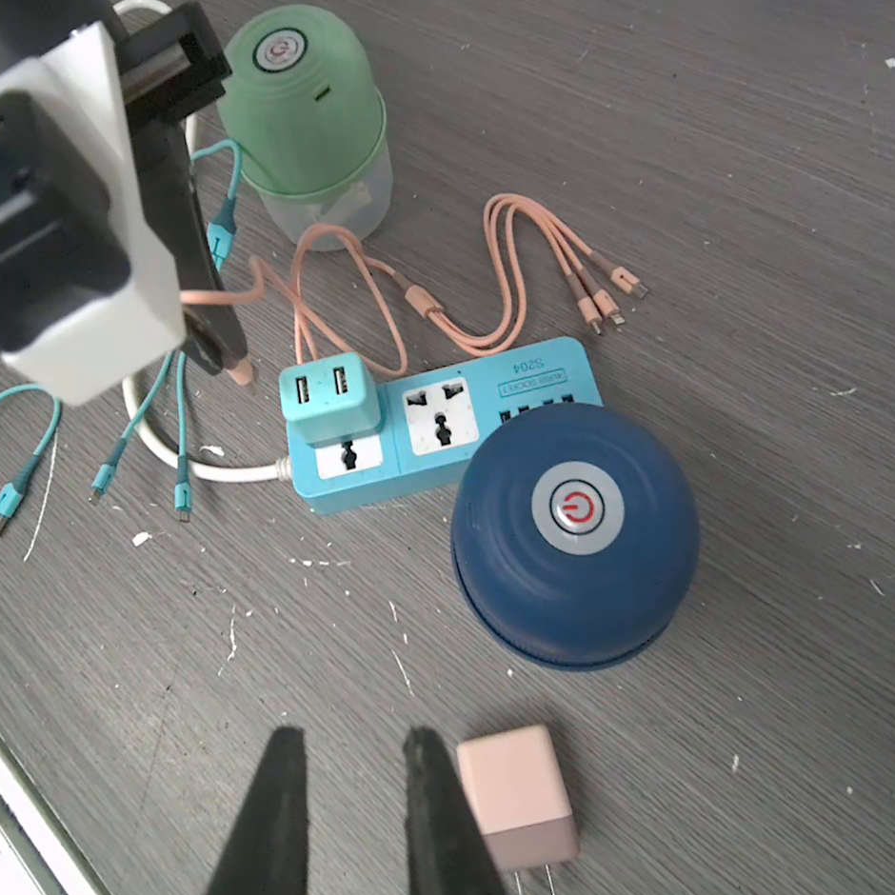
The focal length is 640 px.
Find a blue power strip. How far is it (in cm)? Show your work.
Location: (447, 406)
Edges: (292, 466), (596, 387)
Apparent span = √((596 - 292)² + (466 - 387)²) = 314 px
True span ≈ 15.6 cm
Distance from the camera = focal length × true span / apparent span = 640 × 15.6 / 314 = 31.8 cm
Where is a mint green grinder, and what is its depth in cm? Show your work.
Location: (301, 109)
Edges: (243, 149), (382, 100)
Apparent span = √((382 - 243)² + (149 - 100)²) = 147 px
True span ≈ 7.6 cm
Distance from the camera = focal length × true span / apparent span = 640 × 7.6 / 147 = 33.1 cm
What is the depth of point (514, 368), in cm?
32.3
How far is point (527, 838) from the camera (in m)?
0.254
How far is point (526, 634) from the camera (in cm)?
20.8
